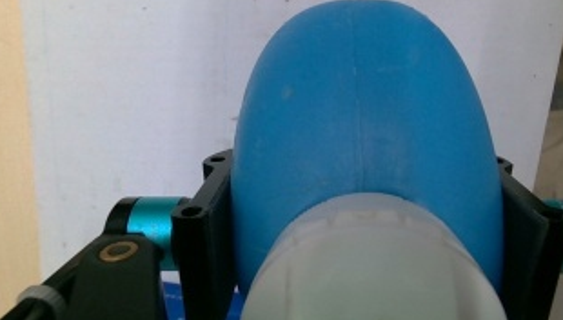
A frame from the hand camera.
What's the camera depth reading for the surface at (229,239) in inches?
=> Approx. 3.6 inches.
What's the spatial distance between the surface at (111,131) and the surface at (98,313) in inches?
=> Approx. 15.0 inches.
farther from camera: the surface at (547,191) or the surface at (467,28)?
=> The surface at (547,191).
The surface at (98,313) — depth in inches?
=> Approx. 2.3 inches.
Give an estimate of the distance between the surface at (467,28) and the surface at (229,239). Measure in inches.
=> Approx. 12.9 inches.
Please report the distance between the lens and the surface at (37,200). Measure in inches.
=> Approx. 17.4 inches.
